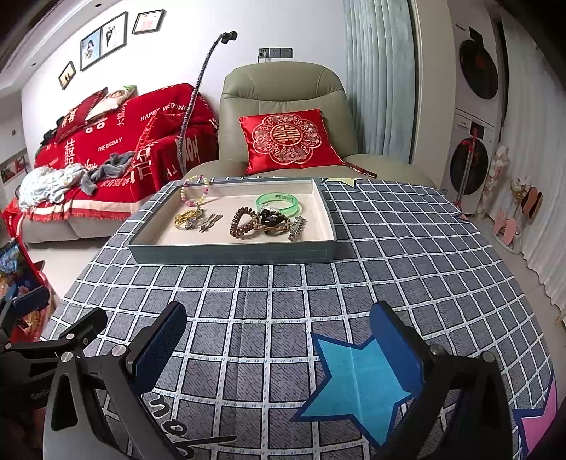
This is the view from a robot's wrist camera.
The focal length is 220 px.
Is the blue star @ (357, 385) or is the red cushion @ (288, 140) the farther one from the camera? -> red cushion
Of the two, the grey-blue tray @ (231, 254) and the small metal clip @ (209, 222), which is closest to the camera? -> grey-blue tray
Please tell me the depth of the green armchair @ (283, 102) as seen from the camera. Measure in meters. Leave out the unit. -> 1.031
